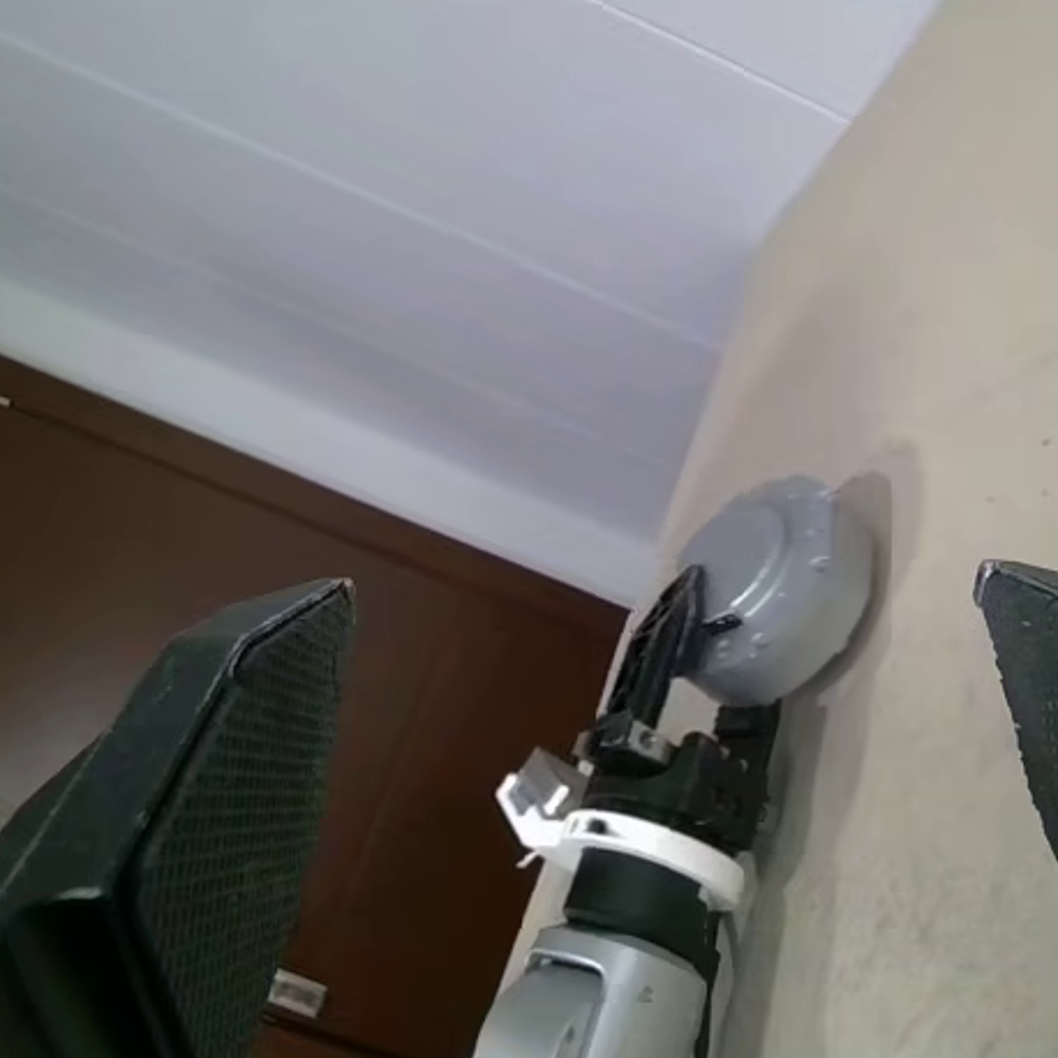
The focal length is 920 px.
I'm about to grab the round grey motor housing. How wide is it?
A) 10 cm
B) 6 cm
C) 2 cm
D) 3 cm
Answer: B
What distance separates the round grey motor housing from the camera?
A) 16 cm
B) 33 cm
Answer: B
